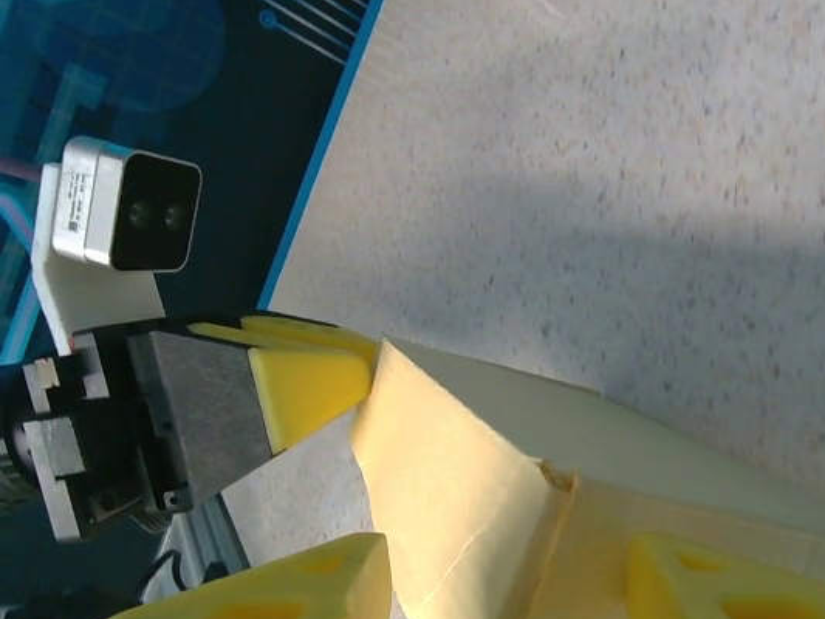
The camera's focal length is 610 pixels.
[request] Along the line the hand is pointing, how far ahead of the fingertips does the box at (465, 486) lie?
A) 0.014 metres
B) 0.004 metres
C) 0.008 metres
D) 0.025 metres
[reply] D) 0.025 metres
